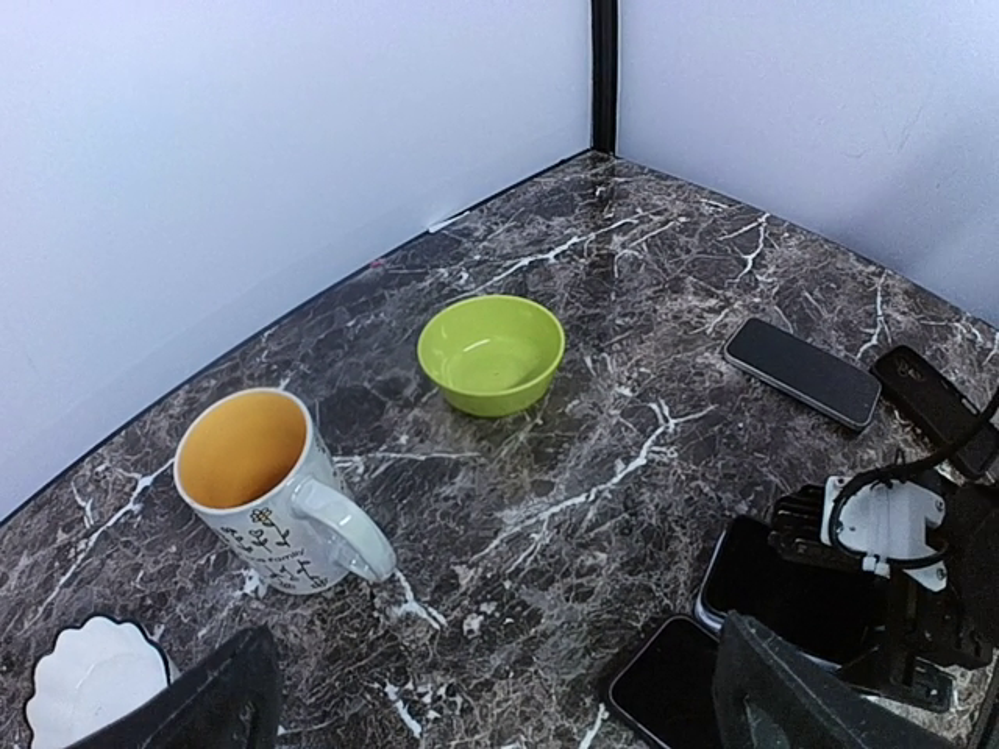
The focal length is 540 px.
Out of the small white scalloped dish at (102, 671) and the black phone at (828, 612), the one positioned farther from the gripper's fingertips is the small white scalloped dish.
the small white scalloped dish at (102, 671) is the destination; in depth from the camera, the green bowl at (490, 351) goes closer
The horizontal direction the green bowl at (490, 351) must move in the image to reach the black phone is right.
In image terms, the vertical direction the green bowl at (490, 351) must move to reach the small white scalloped dish at (102, 671) is down.
